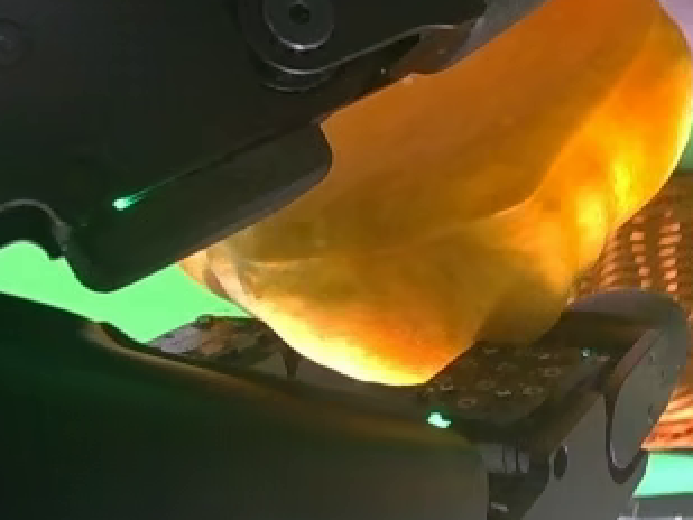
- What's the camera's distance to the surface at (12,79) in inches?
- 2.9 inches.
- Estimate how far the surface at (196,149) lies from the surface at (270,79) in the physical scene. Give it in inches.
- 0.4 inches.
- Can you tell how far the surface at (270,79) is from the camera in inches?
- 3.2 inches.
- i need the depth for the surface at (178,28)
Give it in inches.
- 3.1 inches.
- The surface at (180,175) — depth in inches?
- 3.1 inches.
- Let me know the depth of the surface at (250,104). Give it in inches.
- 3.2 inches.
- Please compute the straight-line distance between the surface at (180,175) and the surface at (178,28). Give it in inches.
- 0.5 inches.
